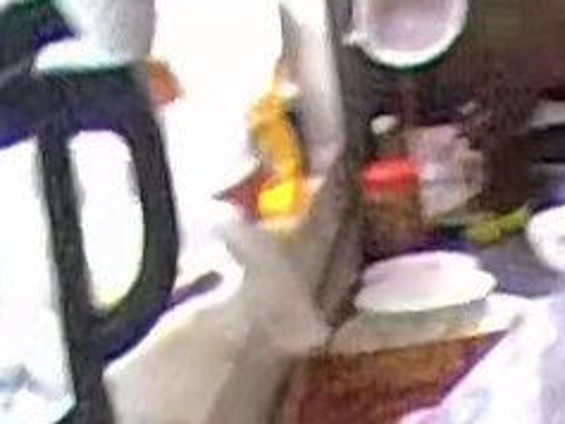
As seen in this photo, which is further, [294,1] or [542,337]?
[294,1]

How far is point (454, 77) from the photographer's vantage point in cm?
186.0

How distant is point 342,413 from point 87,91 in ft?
1.790

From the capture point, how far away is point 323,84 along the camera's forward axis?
1645 millimetres

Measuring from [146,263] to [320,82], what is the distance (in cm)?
88.3

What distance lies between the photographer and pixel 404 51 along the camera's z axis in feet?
5.548

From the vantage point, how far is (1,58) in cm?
70.5

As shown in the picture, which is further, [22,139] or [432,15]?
[432,15]

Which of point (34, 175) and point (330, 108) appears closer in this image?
point (34, 175)

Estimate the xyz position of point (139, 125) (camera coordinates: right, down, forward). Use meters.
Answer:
(-0.070, -0.043, 0.746)

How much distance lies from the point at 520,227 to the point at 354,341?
430mm

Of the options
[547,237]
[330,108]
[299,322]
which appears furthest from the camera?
[330,108]

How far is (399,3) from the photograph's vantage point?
1.686 m

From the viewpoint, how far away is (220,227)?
0.988 meters

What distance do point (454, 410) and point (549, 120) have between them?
1.189m

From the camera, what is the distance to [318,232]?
5.065 ft

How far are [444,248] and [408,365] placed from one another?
393 mm

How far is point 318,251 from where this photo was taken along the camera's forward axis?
1516 mm

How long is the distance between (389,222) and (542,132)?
1.281 feet

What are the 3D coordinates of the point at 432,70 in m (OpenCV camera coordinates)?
(0.177, -0.168, 1.744)

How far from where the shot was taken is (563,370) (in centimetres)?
75.2

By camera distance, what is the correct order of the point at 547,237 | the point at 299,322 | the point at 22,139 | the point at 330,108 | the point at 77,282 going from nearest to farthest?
the point at 22,139, the point at 77,282, the point at 299,322, the point at 547,237, the point at 330,108

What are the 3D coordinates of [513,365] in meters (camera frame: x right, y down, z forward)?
(0.123, 0.082, 0.780)
